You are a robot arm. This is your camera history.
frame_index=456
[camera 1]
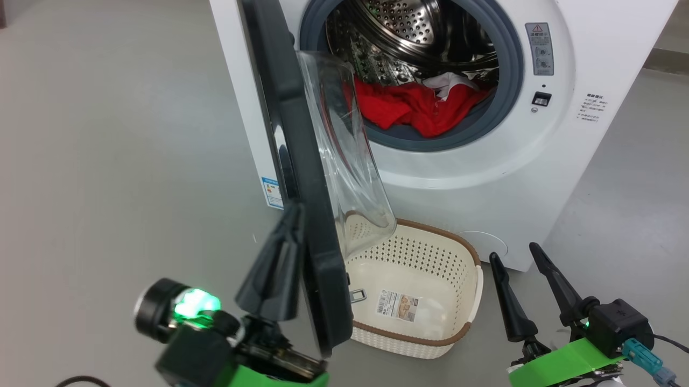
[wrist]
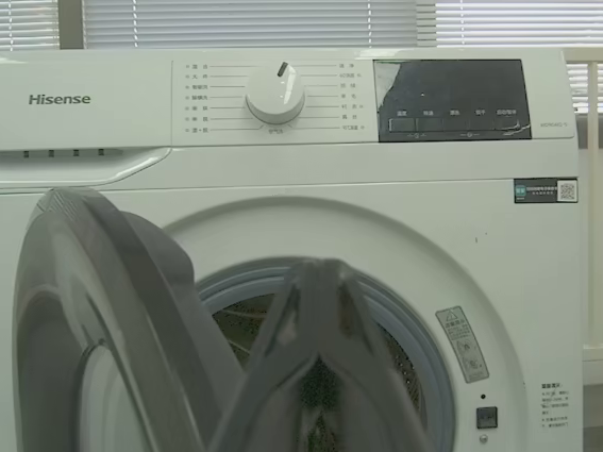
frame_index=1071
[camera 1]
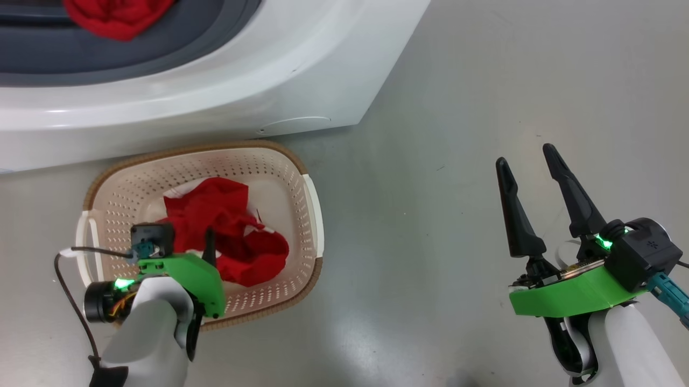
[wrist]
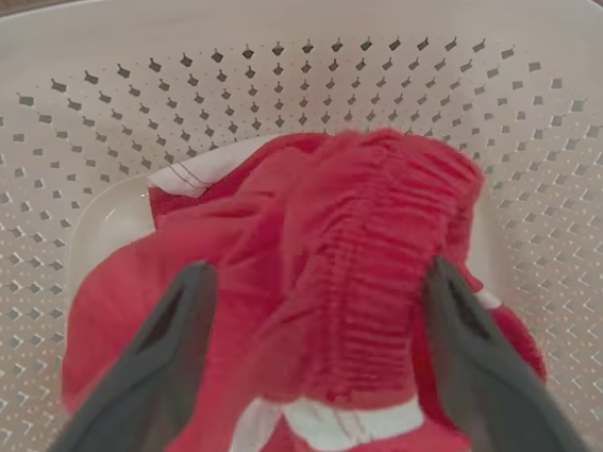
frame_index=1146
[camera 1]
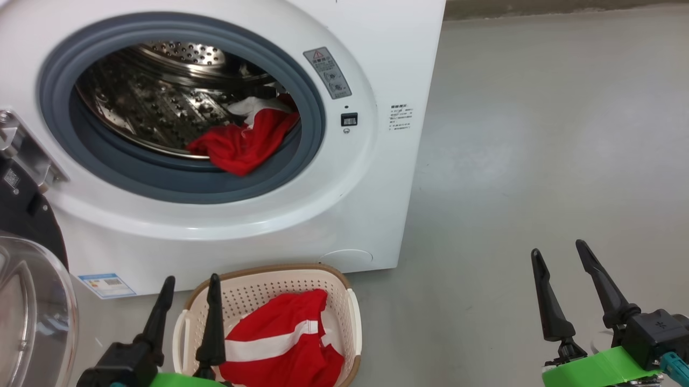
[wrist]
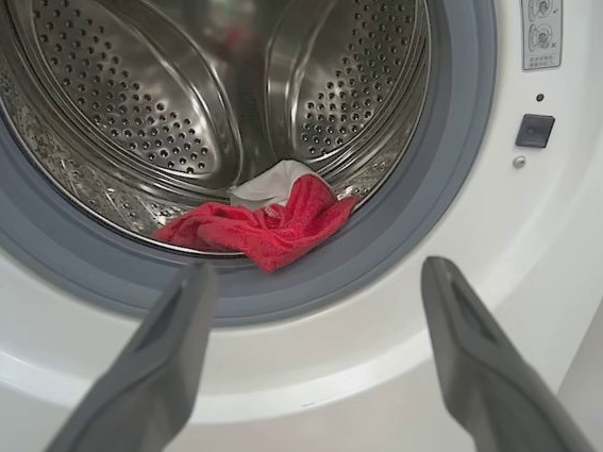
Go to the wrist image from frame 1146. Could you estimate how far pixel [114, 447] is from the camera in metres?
0.071

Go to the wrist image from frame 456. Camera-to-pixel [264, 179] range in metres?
0.489

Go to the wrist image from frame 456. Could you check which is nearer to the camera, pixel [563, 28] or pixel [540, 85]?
pixel [540, 85]

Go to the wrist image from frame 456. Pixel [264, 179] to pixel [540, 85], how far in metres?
0.287

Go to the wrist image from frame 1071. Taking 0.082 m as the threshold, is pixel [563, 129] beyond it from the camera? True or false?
true

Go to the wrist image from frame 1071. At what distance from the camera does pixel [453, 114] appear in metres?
0.231

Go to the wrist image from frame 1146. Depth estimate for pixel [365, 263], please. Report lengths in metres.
0.374

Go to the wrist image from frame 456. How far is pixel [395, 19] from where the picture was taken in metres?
1.520

